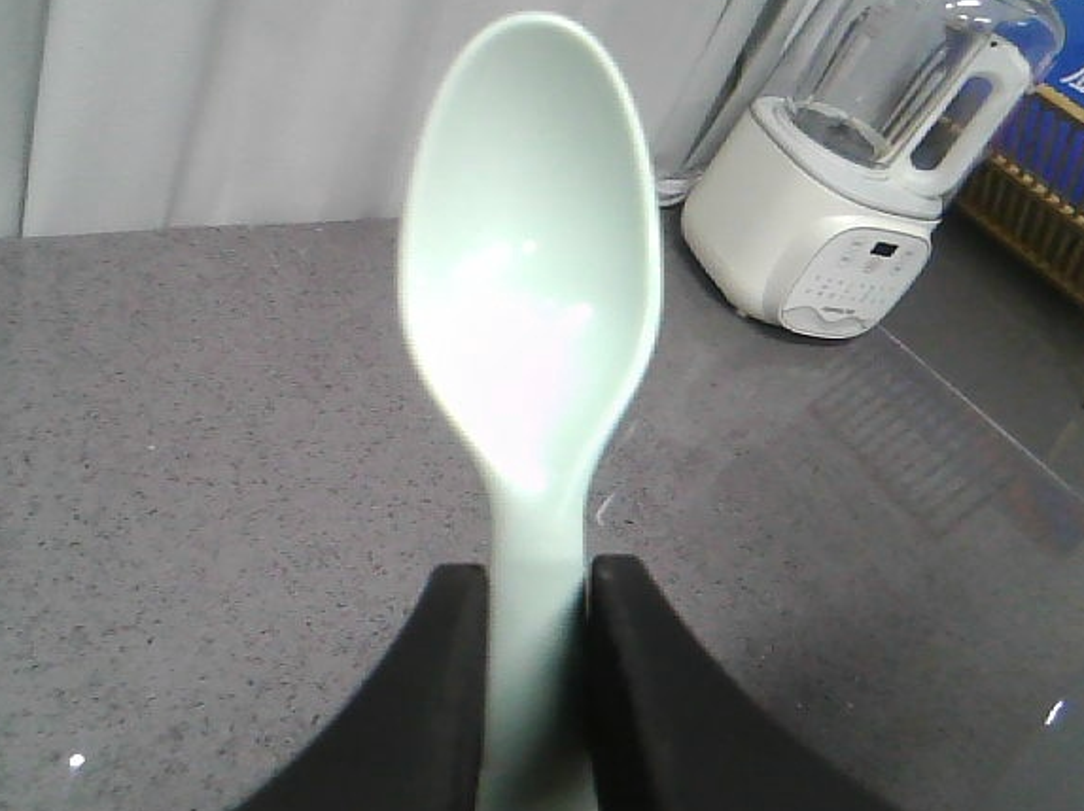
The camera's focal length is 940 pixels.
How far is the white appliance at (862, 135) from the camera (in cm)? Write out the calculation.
Physical size ≈ 20.8 cm
Opposite edges: (773, 76), (951, 195)
Apparent size = sqrt((951 - 773)^2 + (195 - 76)^2) = 214 px
Distance from the camera = focal length * physical size / apparent size = 940 * 20.8 / 214 = 91.4 cm
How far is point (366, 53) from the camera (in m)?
0.717
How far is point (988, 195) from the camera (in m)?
1.359
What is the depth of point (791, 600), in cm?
67.9
